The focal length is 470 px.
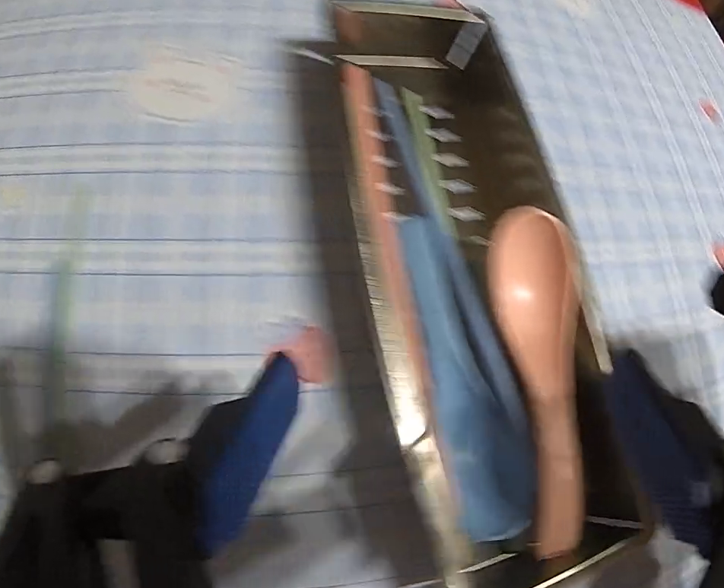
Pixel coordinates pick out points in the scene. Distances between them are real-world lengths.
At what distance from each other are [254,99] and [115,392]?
0.159m

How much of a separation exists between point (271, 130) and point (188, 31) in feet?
0.299

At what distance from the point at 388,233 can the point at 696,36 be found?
46.8 centimetres

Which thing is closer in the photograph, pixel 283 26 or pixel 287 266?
pixel 287 266

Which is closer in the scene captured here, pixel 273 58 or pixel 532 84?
pixel 273 58

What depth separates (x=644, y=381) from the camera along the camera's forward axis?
0.089m

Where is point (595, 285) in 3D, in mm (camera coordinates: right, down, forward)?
(128, -3, 237)

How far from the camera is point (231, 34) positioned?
23.8 cm

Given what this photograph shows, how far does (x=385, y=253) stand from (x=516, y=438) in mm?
92

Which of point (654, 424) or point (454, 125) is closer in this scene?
point (654, 424)

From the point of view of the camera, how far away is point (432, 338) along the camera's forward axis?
19.1 cm

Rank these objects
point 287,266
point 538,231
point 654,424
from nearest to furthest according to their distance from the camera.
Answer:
point 654,424 < point 538,231 < point 287,266

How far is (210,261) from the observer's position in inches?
7.92

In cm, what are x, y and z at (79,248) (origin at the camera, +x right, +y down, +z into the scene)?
(-13.3, -1.6, 18.9)

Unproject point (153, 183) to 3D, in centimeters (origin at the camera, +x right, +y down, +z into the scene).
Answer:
(-10.2, -4.9, 20.5)

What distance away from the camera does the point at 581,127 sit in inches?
10.70

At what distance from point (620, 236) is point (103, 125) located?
0.989 feet

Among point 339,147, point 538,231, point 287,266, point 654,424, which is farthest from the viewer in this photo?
point 339,147

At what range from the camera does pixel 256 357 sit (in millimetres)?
194

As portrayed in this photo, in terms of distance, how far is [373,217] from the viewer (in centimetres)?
17.7

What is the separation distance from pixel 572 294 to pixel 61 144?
261mm

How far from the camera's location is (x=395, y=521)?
18.4 centimetres

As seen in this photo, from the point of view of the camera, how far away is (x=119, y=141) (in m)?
0.207
